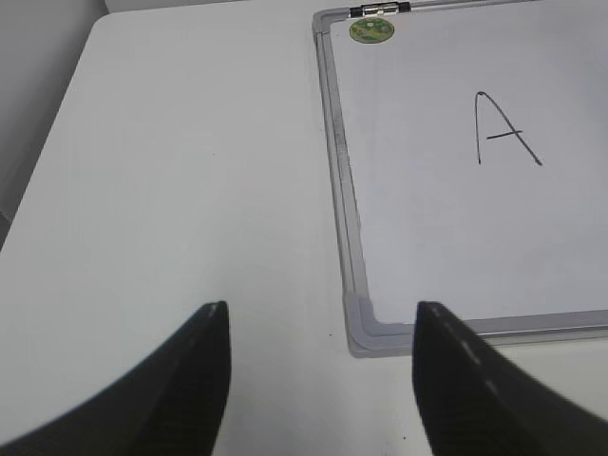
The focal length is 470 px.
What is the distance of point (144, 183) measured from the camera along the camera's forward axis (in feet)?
1.52

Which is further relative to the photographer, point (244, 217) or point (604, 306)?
point (244, 217)

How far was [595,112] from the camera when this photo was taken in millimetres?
463

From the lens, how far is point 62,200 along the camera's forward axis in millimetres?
458

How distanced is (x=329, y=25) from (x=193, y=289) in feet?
1.28

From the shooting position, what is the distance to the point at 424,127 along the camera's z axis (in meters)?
0.47

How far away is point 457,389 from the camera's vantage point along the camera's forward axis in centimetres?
8.8

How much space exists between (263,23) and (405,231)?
1.233ft

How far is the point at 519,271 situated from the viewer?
36.6 cm

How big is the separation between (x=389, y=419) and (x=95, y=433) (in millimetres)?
281

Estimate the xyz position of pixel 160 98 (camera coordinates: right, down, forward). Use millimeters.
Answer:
(-167, -132, 544)

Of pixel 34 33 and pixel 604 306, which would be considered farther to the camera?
pixel 34 33

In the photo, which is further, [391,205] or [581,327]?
[391,205]

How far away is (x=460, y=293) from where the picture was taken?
1.180 ft

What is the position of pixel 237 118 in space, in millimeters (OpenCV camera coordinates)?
(-73, -103, 511)

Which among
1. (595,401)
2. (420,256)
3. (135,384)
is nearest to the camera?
(135,384)

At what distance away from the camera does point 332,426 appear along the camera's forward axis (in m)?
0.31

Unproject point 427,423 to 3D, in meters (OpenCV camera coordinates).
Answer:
(0.028, 0.048, 0.108)

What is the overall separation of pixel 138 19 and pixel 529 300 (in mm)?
605

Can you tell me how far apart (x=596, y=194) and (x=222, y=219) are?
0.33 metres

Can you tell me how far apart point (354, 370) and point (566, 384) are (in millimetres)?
141

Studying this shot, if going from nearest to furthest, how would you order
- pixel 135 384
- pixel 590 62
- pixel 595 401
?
pixel 135 384 < pixel 595 401 < pixel 590 62

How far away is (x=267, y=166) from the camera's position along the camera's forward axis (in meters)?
0.46
